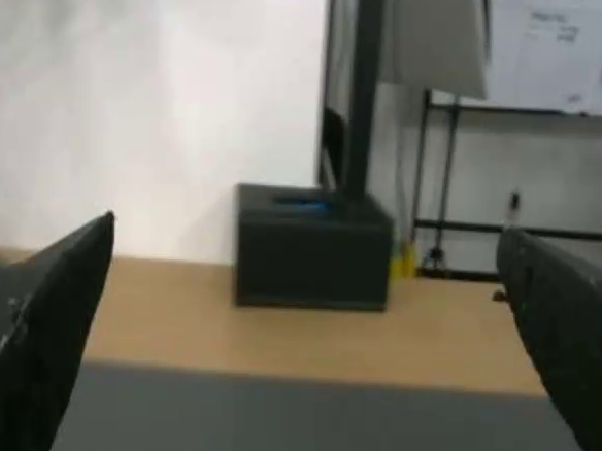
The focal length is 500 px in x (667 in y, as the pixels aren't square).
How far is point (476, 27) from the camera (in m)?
1.61
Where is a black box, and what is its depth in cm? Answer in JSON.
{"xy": [312, 246], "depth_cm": 63.5}
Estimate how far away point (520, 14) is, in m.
2.71
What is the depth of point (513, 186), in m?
3.14
